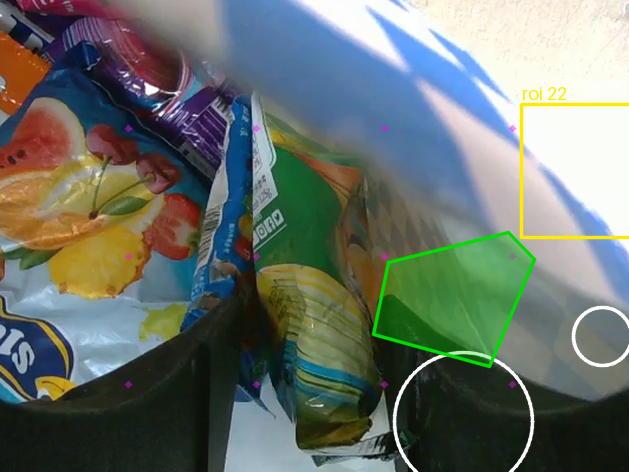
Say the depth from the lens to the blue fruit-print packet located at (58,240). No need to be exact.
around 19 cm

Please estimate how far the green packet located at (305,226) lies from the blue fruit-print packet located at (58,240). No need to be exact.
around 12 cm

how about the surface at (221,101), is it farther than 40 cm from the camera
nope

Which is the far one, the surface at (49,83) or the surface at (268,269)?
the surface at (49,83)

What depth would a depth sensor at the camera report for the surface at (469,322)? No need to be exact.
around 22 cm

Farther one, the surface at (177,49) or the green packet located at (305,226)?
the surface at (177,49)

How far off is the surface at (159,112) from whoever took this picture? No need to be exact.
around 21 cm

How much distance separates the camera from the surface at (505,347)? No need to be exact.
around 22 cm

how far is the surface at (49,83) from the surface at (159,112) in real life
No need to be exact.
around 5 cm

